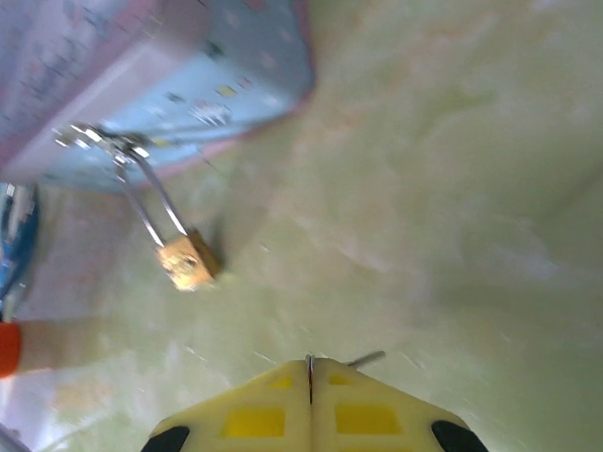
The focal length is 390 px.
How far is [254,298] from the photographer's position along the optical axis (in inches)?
7.10

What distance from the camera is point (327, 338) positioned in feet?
0.502

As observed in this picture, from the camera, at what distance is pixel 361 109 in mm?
153

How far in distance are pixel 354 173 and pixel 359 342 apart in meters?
0.064

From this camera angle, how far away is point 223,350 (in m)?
0.190

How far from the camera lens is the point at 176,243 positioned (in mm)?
187

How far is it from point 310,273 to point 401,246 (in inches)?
1.62

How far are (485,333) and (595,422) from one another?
0.106ft

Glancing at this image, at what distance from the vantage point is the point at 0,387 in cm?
39.0

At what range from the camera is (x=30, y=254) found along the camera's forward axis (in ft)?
1.220

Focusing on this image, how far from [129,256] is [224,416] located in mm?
211

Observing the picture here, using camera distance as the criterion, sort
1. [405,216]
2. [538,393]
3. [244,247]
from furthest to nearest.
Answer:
[244,247]
[405,216]
[538,393]

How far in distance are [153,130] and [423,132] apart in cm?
11.4

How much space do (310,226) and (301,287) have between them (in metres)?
0.025

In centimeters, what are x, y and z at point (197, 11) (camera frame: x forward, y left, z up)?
(12.0, 3.2, 6.6)

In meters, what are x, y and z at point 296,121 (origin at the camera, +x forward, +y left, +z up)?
(0.174, 0.002, 0.046)

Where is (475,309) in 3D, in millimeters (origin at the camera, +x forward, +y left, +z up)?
(120, -53, -26)

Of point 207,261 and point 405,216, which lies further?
point 207,261

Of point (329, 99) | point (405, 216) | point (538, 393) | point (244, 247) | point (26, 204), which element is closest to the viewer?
point (538, 393)

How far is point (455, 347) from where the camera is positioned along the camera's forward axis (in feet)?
0.402

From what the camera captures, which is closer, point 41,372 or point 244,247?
point 244,247

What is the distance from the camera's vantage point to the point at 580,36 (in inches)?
4.31

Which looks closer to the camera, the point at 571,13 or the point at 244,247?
the point at 571,13
